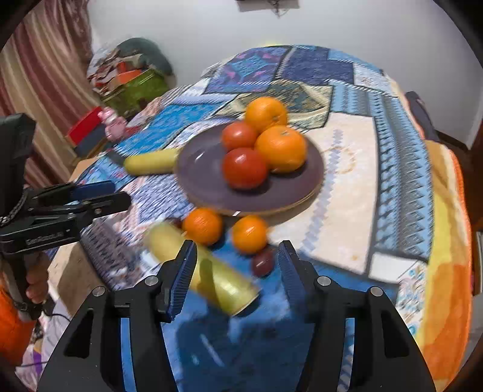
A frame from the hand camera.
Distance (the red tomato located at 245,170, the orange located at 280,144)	5.4 centimeters
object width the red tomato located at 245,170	4.5 centimeters
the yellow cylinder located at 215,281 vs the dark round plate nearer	The yellow cylinder
